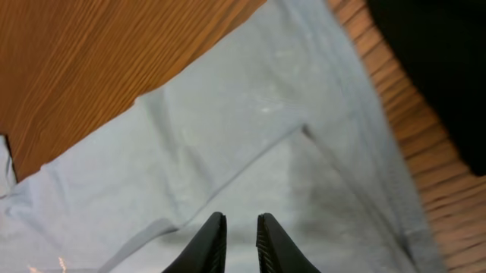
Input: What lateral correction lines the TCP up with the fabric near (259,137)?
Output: 12 mm to the right
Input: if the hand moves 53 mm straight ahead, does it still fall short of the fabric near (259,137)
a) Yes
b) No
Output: a) Yes
